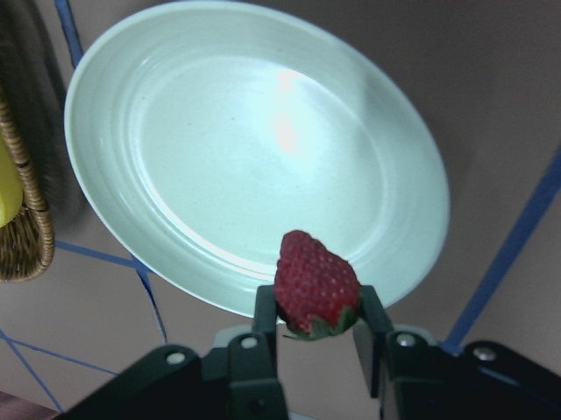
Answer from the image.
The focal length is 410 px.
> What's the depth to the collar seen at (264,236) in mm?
Collar not found.
> Give the pixel coordinates of a plate.
(219,157)
